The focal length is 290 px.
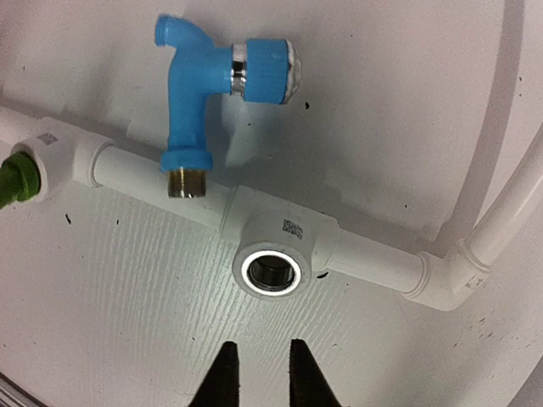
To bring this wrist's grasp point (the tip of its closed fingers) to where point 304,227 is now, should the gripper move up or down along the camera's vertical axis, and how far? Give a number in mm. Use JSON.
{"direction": "up", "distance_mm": 40}

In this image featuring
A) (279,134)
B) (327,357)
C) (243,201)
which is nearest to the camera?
(243,201)

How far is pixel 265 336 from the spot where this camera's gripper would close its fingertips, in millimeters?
115

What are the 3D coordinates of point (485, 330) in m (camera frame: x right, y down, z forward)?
(0.203, 0.116, 0.198)

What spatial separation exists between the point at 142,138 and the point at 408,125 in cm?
17.9

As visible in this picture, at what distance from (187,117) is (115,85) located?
8.0 cm

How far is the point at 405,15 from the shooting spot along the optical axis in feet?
0.538

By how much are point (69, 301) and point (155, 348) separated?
0.085 meters

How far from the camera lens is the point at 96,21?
16.8 cm

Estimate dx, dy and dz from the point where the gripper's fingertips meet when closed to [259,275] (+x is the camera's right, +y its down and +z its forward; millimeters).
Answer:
(-5, -16, 45)

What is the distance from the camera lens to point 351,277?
0.192 m

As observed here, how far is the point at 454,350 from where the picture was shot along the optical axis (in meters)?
0.201

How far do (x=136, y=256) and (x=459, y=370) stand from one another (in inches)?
11.95

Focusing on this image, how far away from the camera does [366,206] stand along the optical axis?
0.605 ft

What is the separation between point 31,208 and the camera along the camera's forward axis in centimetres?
19.0

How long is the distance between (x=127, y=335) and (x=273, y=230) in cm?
16.3

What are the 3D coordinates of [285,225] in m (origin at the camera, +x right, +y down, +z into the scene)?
(0.010, 0.010, 0.139)

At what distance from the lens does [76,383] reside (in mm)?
215

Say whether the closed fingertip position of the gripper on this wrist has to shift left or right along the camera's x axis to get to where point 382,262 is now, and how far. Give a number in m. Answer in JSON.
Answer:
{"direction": "right", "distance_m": 0.068}

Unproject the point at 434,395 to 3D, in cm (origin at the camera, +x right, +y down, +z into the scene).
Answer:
(16.5, 18.7, 20.9)

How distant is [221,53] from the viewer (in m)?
0.143

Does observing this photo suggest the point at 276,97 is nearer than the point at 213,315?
Yes

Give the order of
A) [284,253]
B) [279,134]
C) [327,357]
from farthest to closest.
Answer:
1. [327,357]
2. [279,134]
3. [284,253]

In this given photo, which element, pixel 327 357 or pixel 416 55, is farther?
pixel 327 357

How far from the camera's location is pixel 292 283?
13.4 centimetres

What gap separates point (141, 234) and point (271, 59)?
0.461ft
